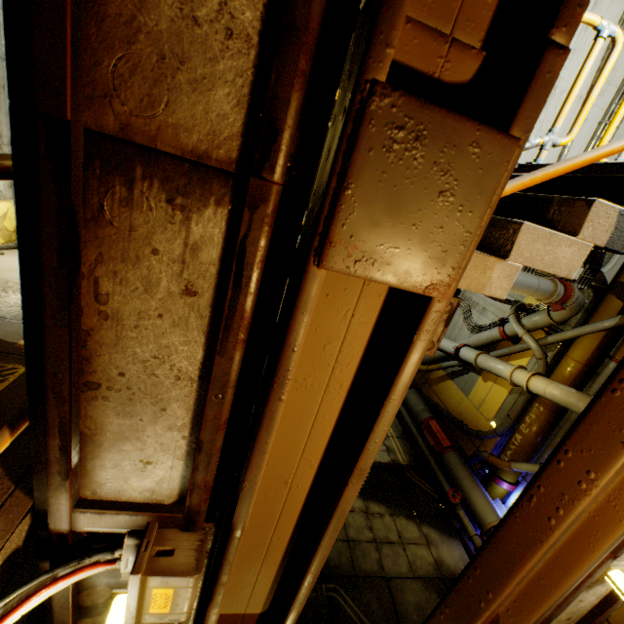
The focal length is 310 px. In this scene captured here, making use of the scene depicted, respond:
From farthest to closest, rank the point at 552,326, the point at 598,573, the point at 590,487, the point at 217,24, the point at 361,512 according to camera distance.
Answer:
the point at 552,326 > the point at 361,512 > the point at 598,573 > the point at 590,487 > the point at 217,24

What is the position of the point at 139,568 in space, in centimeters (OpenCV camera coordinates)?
(-63, 95, 115)

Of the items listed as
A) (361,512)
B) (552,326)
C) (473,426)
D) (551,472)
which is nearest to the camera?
(551,472)

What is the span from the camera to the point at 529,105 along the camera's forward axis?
817 millimetres

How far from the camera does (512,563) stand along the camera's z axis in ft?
6.26

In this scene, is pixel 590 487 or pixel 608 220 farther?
pixel 608 220

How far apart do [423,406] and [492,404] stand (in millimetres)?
2698

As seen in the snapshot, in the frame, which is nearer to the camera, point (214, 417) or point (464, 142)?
point (464, 142)

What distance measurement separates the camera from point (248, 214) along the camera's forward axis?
853 millimetres

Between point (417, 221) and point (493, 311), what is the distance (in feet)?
40.6

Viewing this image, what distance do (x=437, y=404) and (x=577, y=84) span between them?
11923 millimetres

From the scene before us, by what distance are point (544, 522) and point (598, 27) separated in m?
4.43

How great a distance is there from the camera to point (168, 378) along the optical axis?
3.60 feet

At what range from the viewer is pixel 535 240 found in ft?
6.24

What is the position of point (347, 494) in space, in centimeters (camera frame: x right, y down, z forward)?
(15, 79, 135)

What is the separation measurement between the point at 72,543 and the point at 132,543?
0.26m

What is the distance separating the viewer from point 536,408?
8.92 meters

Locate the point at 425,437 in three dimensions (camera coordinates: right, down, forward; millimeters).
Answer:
(4192, 4624, 11516)

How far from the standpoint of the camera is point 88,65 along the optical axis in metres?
0.73

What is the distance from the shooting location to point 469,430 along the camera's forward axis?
11.1 meters

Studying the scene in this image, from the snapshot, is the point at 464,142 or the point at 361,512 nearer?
the point at 464,142

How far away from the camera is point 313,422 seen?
138 cm

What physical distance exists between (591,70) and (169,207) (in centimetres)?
897
